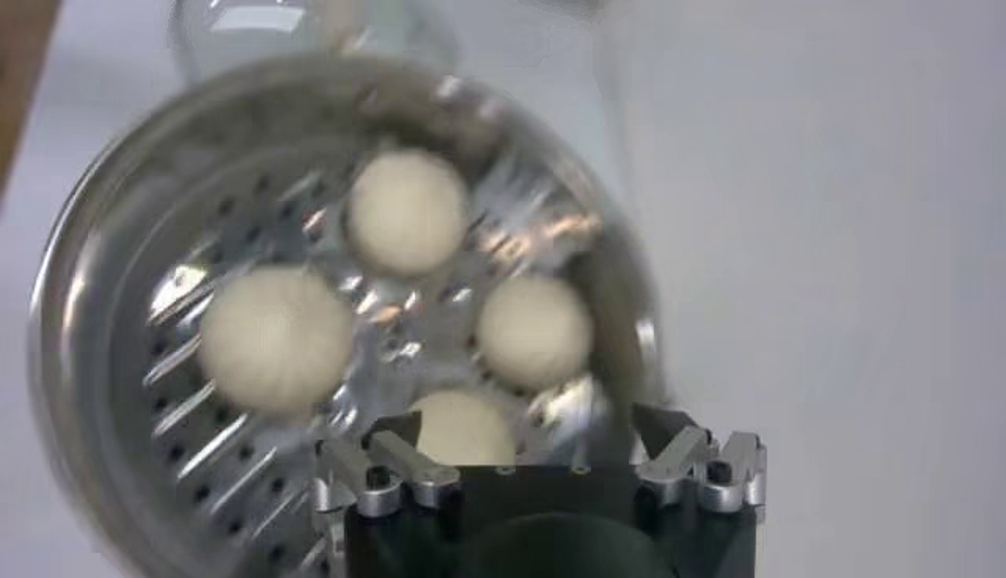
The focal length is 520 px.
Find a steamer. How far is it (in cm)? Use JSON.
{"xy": [95, 283], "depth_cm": 22.9}
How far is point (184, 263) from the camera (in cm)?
27.8
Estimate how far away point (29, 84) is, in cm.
42.7
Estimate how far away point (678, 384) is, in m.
0.588
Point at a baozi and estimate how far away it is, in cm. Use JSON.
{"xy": [406, 211], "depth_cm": 30.2}
